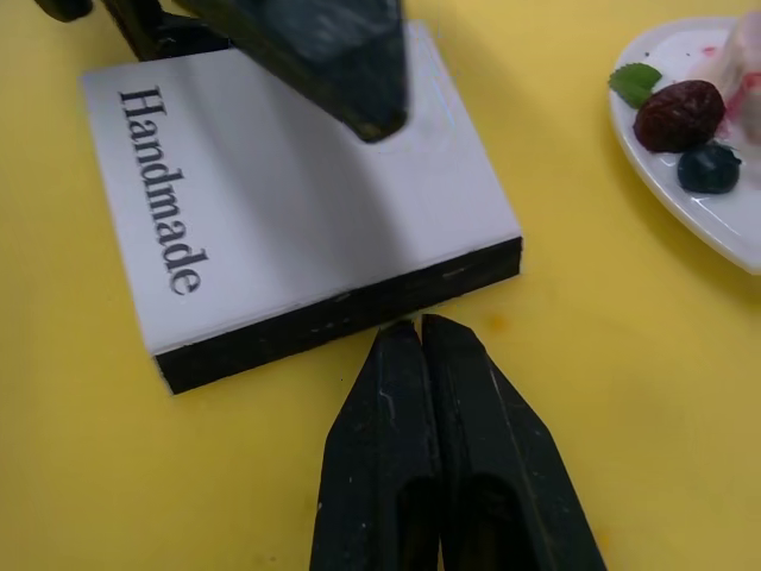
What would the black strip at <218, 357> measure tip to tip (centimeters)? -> about 8 cm
